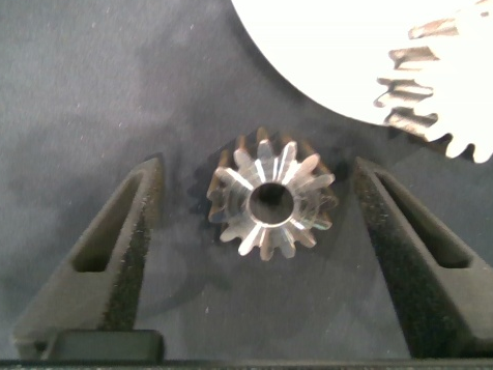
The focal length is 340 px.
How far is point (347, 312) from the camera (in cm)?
15.0
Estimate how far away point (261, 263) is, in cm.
14.5
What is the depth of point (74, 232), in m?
0.14
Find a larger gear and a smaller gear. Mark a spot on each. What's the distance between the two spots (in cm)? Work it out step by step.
Larger gear: pixel (467, 81), depth ≈ 8.6 cm
Smaller gear: pixel (274, 215), depth ≈ 11.7 cm
Offset across the image ≈ 5.9 cm
Depth offset = 11.7 - 8.6 = 3.1 cm
Total distance = √(offset across the image² + depth offset²) = √(5.9² + 3.1²) = 6.7 cm
